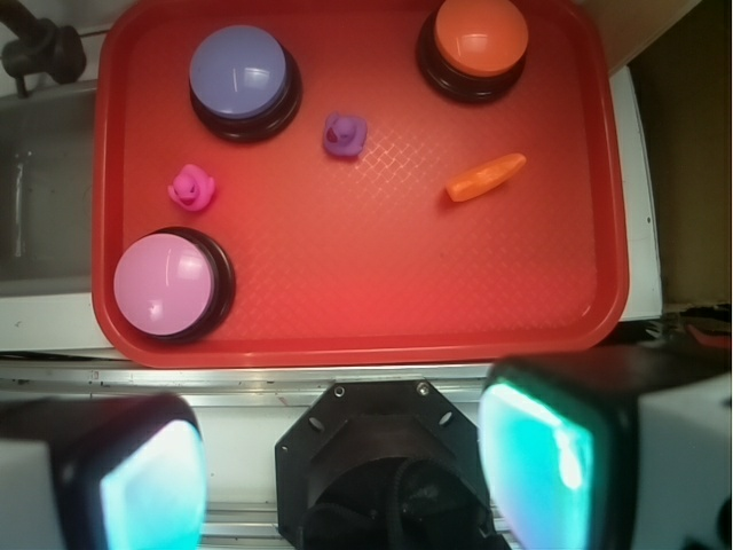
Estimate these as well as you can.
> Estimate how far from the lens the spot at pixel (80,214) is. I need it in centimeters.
Its depth is about 28.9 centimeters.
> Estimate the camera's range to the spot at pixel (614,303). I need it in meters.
Looks like 0.278 meters.
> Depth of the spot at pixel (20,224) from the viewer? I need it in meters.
About 0.288 meters.
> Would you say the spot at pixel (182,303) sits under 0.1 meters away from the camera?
nope
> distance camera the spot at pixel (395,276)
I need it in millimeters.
It's about 287 millimeters away.
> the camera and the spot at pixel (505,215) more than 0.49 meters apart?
nope
